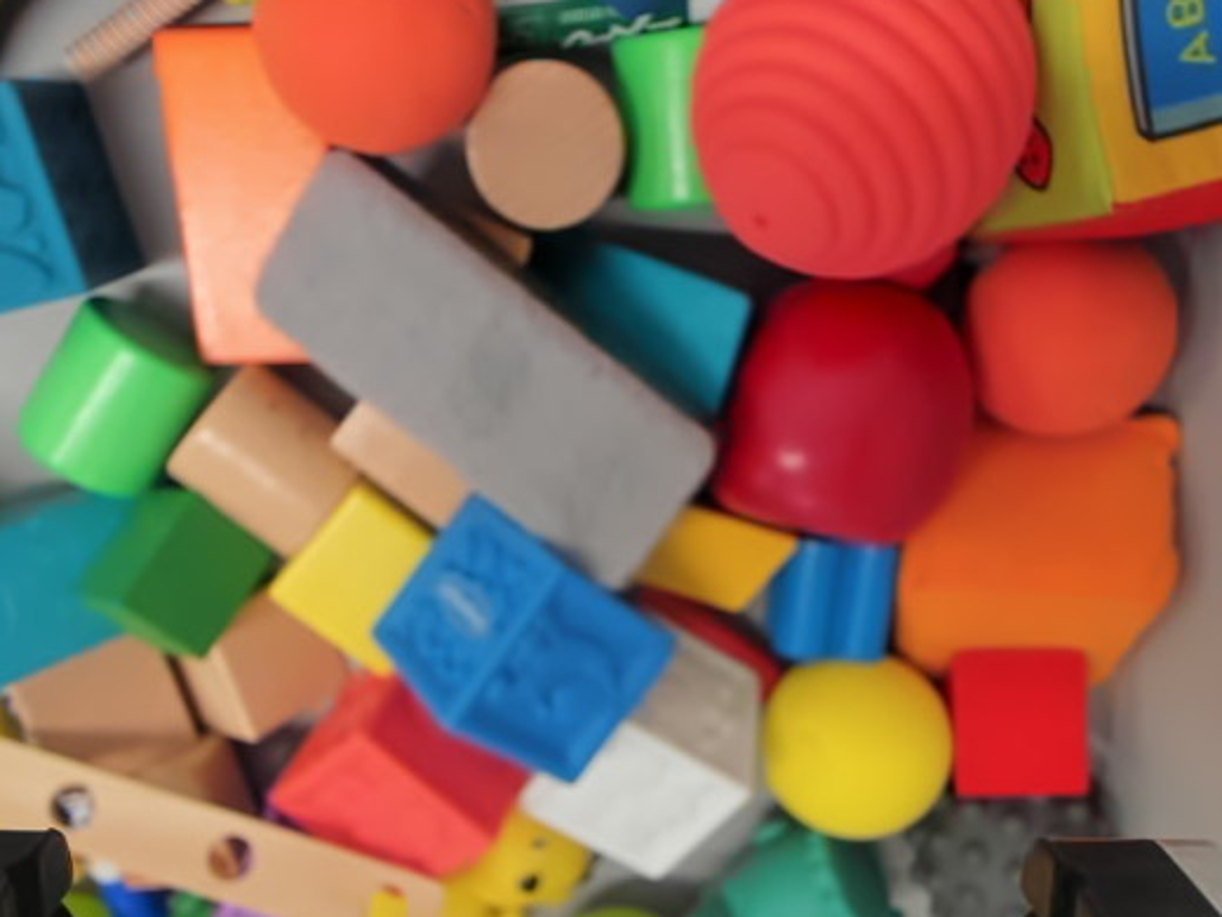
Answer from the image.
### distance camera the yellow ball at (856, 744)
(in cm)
About 37.5 cm.

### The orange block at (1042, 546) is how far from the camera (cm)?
Roughly 35.8 cm from the viewpoint.

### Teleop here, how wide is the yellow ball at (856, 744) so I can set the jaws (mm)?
Around 60 mm across.

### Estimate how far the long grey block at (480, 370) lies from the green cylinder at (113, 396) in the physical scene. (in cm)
I'd say 11.0 cm.

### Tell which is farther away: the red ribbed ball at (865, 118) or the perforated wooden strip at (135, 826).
The perforated wooden strip is the farther one.

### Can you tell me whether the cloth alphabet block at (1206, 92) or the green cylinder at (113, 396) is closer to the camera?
The cloth alphabet block is closer.

